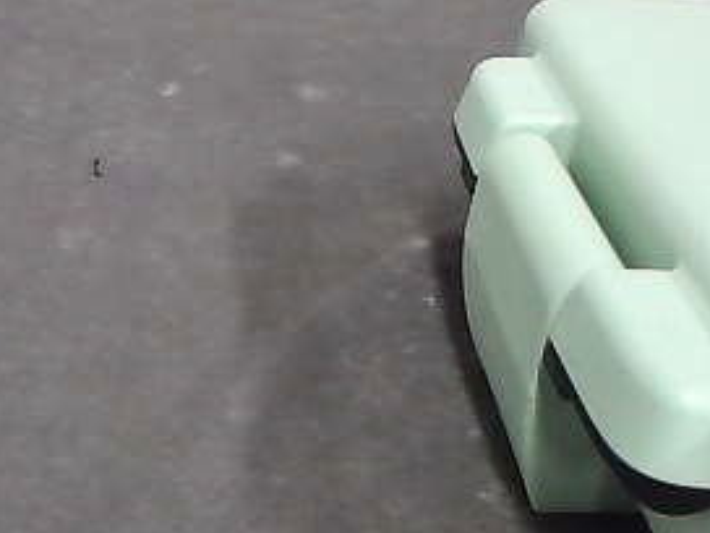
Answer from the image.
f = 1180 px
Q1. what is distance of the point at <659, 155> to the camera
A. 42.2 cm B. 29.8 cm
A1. B. 29.8 cm

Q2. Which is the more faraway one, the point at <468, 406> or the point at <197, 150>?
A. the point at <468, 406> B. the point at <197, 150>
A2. B. the point at <197, 150>

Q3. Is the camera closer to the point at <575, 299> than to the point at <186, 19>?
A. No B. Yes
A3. B. Yes

